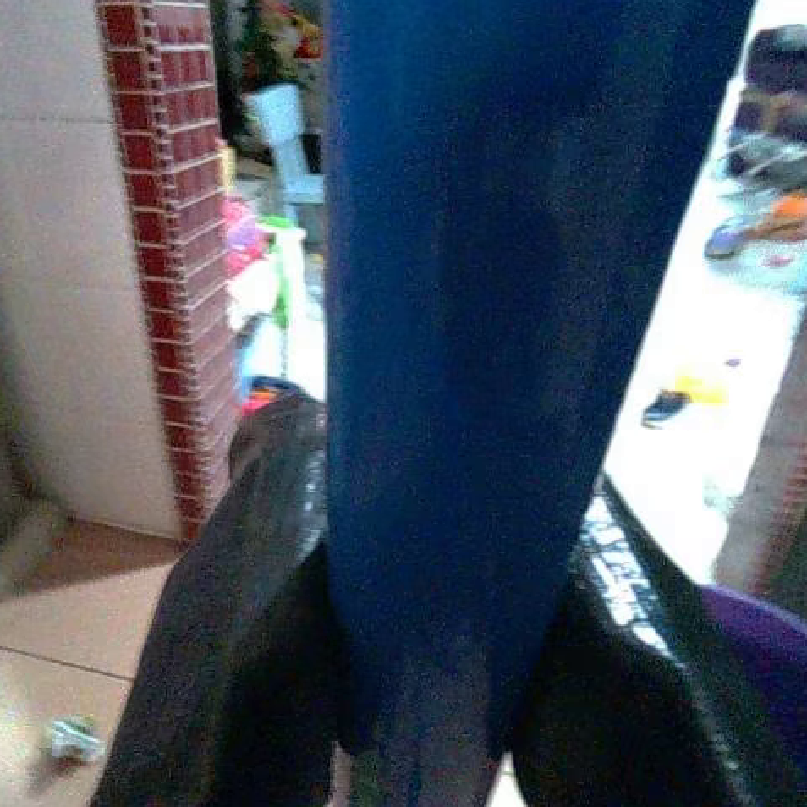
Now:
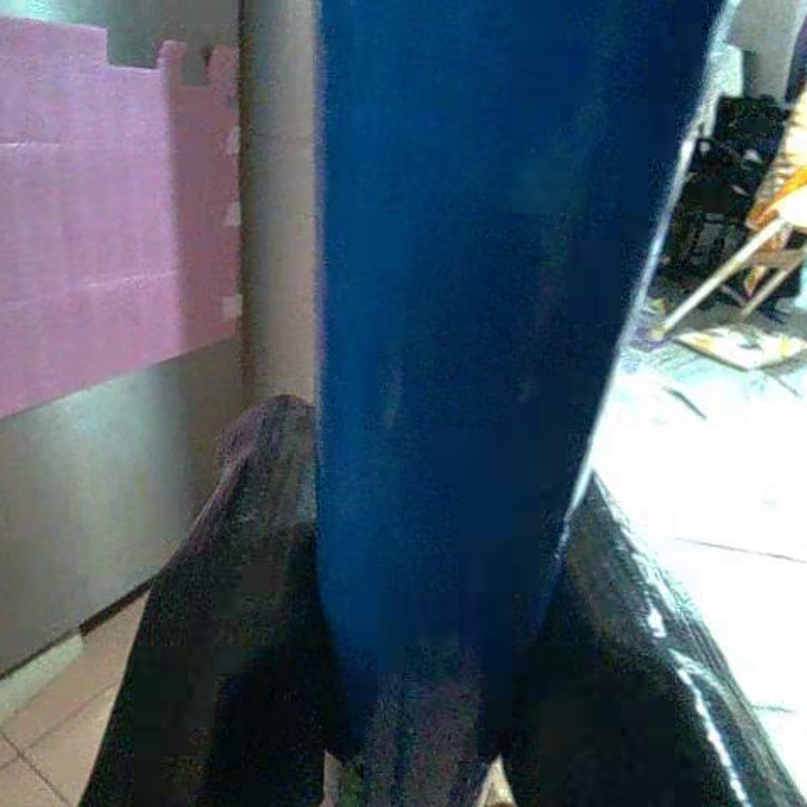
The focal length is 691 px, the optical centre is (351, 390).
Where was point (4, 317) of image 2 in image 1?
out of view
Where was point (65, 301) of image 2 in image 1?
out of view
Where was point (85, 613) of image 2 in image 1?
out of view
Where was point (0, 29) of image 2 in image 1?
out of view
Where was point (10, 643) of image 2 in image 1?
out of view
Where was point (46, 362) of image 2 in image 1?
out of view
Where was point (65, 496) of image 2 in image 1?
out of view
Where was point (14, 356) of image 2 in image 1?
out of view
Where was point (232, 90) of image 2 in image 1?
out of view
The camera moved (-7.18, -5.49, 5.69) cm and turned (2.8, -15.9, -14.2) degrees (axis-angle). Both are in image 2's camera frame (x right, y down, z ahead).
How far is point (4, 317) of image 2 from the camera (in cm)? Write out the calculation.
Same point in image 1: out of view, so can't triangulate
Estimated depth ≈ 76.2 cm
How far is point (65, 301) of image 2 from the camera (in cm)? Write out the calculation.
Same point in image 1: out of view, so can't triangulate
Estimated depth ≈ 81.8 cm
